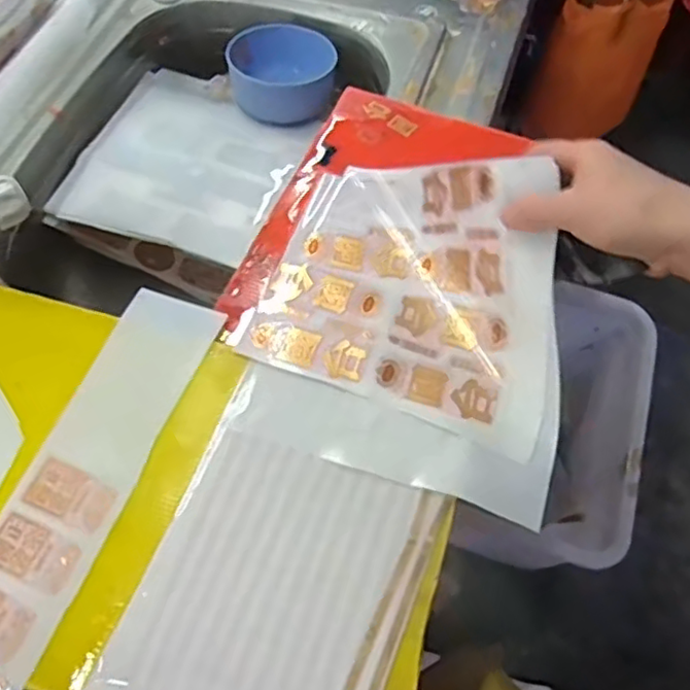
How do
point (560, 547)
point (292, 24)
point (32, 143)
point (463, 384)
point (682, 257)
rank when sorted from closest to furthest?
1. point (682, 257)
2. point (463, 384)
3. point (32, 143)
4. point (292, 24)
5. point (560, 547)

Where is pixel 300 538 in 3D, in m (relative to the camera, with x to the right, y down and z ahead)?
(-0.028, 0.122, 0.412)

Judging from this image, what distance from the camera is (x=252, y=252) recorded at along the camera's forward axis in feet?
1.717

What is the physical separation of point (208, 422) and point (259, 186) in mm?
268

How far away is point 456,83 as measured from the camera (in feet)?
2.131

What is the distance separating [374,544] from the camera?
409 mm

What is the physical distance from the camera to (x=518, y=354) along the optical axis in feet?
1.486

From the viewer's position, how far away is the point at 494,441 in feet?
1.425

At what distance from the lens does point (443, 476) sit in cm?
42.9

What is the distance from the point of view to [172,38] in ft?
2.368

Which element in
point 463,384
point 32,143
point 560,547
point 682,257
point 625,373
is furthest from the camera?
point 625,373

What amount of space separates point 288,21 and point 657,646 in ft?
3.224

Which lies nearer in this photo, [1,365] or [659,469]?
[1,365]

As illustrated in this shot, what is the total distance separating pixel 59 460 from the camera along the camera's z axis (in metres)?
0.435

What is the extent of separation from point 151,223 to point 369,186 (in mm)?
208

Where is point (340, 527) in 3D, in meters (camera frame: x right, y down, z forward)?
(-0.003, 0.116, 0.414)

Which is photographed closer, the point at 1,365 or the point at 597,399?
the point at 1,365

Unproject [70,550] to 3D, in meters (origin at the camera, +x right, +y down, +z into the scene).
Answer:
(-0.172, 0.129, 0.408)

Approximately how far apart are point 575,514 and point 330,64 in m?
0.723

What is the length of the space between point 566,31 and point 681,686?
0.924 m

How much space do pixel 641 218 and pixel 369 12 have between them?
1.528ft

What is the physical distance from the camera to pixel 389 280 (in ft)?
1.683
